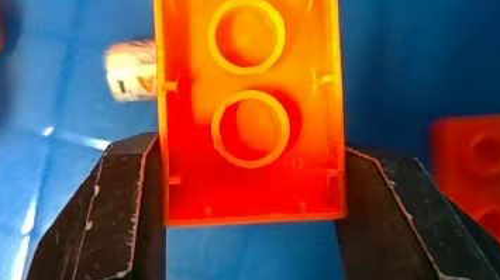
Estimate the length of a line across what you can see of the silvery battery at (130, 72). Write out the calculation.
Actual size ≈ 1.1 cm
Endpoints: (130, 42), (130, 100)
Size in the image = 100 − 42 = 58 px
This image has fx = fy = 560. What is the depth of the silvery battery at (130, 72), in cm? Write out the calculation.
Depth = focal length × actual size ÷ size in the image = 560 × 1.1 ÷ 58 = 10.6 cm
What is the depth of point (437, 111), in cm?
11.8
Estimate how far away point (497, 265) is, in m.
0.07
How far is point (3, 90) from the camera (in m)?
0.14
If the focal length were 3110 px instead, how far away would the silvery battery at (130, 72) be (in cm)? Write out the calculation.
Depth = focal length × actual size ÷ size in the image = 3110 × 1.1 ÷ 58 = 59.0 cm
